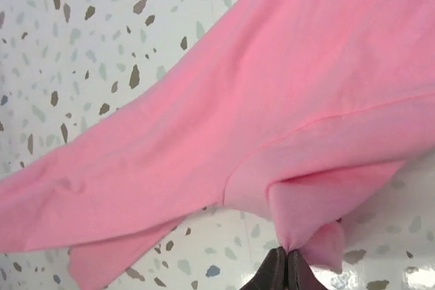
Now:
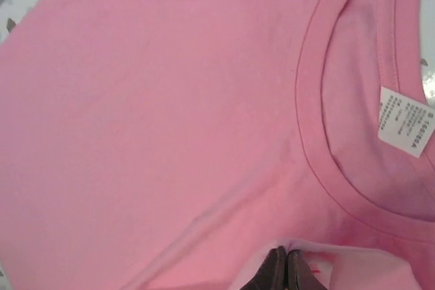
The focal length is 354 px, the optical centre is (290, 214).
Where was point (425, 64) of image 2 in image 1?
out of view
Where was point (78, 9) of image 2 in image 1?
out of view
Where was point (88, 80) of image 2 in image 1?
out of view
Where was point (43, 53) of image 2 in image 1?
out of view
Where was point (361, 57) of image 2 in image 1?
out of view
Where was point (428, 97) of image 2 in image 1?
out of view
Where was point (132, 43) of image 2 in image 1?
out of view
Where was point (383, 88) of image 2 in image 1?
out of view
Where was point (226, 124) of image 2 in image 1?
out of view
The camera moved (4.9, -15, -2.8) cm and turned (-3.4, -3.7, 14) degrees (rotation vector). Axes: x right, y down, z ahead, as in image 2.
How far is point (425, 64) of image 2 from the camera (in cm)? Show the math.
Match in image 1: out of view, so can't triangulate
Depth by eye ≈ 21.6 cm
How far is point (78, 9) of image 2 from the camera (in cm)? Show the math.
Match in image 1: out of view, so can't triangulate
Depth by eye ≈ 32.2 cm
